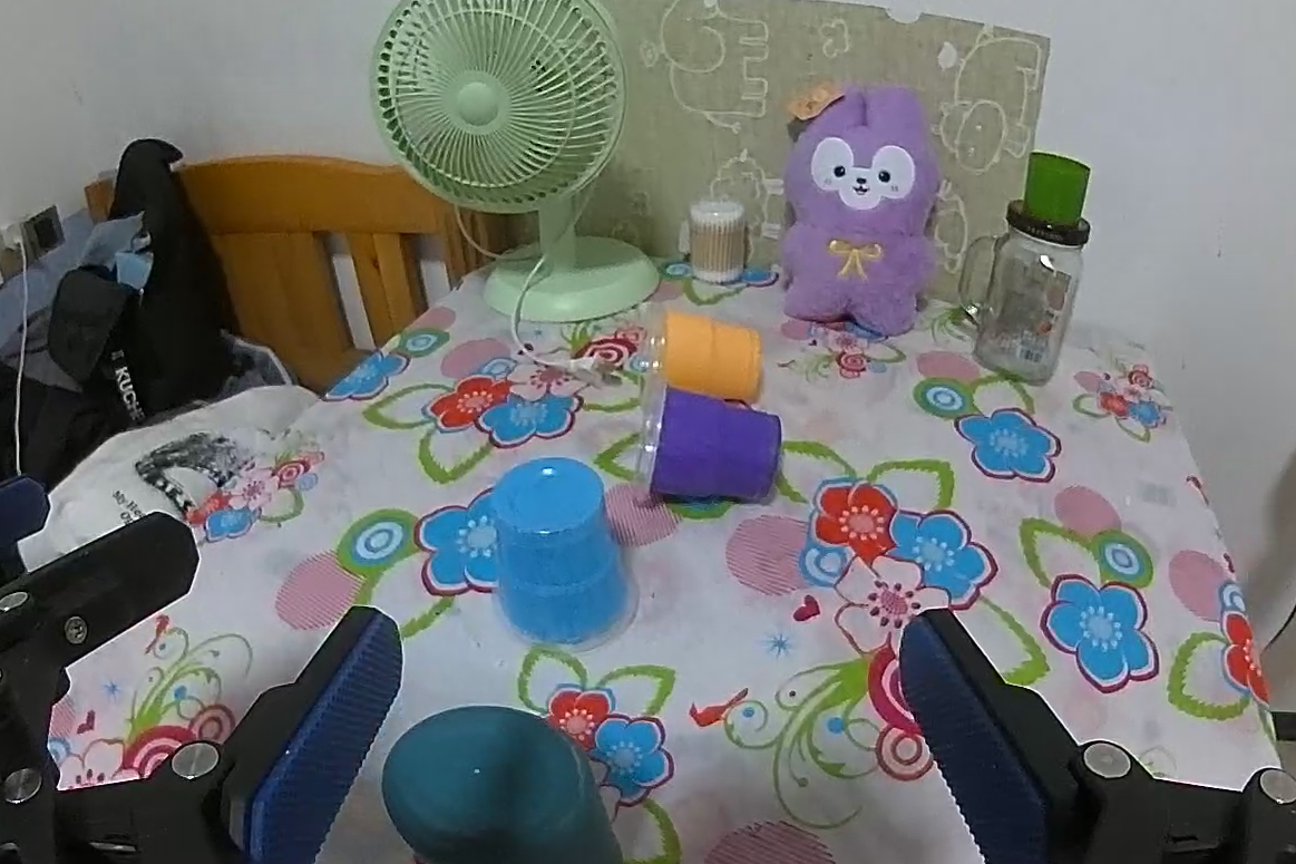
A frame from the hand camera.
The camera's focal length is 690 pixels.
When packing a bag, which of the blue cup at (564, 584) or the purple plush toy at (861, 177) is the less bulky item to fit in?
the blue cup
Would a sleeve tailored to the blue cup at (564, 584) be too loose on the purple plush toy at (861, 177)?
no
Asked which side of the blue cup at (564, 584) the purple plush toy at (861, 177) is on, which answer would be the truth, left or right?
right
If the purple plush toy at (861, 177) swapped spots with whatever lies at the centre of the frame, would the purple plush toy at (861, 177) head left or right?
left
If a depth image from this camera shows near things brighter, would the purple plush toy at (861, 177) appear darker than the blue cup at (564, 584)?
yes
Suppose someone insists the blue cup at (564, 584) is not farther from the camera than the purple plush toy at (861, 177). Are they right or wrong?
right
